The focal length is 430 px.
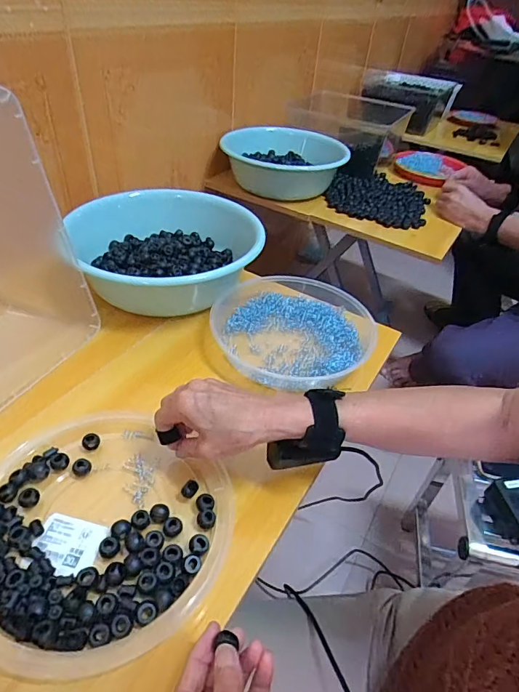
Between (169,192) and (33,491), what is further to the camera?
(169,192)

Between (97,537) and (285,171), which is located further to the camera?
(285,171)

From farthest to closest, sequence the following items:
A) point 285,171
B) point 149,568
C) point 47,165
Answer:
point 285,171, point 47,165, point 149,568

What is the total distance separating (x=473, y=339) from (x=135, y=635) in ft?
2.62

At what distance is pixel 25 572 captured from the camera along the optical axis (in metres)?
0.35

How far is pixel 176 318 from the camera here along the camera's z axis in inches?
24.98

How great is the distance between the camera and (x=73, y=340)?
0.58 m

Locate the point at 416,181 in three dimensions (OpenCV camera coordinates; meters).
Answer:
(0.415, -0.436, 1.129)

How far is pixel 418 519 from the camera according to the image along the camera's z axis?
0.94 metres

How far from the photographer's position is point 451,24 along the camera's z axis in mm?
2154

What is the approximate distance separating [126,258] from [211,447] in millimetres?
420

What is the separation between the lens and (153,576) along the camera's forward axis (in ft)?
1.16

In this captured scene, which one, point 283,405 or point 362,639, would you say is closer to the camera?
point 283,405

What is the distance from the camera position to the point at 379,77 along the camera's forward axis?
158.5 centimetres

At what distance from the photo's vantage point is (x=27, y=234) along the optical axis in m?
0.58

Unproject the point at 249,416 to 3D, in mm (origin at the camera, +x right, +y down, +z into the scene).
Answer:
(-9, 62, 375)

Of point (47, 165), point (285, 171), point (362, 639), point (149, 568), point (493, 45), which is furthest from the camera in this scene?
point (493, 45)

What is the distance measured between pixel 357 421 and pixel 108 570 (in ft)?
0.80

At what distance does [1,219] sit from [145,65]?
55.0 centimetres

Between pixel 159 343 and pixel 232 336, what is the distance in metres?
0.10

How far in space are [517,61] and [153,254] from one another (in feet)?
6.21

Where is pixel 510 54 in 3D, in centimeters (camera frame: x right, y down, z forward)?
(101.5, -117.6, 172.4)

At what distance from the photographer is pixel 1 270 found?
59.4cm
